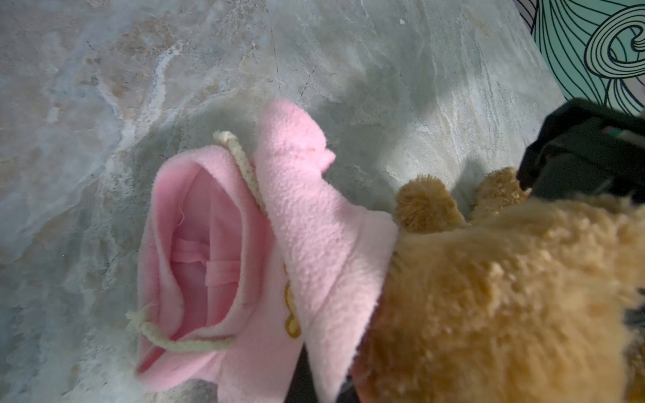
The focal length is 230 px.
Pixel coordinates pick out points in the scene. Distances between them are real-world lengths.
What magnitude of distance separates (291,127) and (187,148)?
0.101 metres

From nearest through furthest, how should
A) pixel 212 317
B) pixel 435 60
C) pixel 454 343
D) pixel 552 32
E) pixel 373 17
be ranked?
pixel 454 343 < pixel 212 317 < pixel 373 17 < pixel 435 60 < pixel 552 32

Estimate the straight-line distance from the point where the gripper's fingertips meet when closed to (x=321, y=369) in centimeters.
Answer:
3.3

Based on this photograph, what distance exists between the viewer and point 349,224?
9.0 centimetres

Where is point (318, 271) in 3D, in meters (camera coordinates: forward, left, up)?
(0.077, -0.001, -0.020)

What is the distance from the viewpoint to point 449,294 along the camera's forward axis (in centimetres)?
6.9

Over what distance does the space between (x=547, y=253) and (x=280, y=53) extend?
0.231 metres

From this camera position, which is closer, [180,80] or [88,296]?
[88,296]

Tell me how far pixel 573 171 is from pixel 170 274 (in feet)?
0.652

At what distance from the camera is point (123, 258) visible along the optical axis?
5.68 inches

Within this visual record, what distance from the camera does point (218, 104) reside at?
183 mm

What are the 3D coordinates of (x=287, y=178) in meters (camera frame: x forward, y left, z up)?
(0.098, 0.013, 0.012)

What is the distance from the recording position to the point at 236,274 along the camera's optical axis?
12.7 centimetres

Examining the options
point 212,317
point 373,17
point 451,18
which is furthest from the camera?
point 451,18

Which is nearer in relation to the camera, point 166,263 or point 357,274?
point 357,274

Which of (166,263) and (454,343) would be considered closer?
(454,343)

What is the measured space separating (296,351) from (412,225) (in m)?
0.134

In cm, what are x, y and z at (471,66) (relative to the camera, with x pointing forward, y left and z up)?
(33.2, -22.7, 19.4)

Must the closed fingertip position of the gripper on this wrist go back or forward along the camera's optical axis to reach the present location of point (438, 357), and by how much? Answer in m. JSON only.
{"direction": "back", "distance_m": 0.028}

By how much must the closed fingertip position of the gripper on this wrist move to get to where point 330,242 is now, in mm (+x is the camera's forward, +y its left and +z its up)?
(-11, -5, 39)

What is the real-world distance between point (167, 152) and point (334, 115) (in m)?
0.147

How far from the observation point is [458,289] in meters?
0.068

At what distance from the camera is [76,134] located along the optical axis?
0.478ft

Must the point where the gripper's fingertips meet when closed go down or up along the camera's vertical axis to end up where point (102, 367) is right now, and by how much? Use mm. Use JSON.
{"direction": "down", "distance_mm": 37}

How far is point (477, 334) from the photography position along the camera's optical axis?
0.207 ft

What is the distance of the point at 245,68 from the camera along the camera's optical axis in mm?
197

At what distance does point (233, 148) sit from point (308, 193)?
53 mm
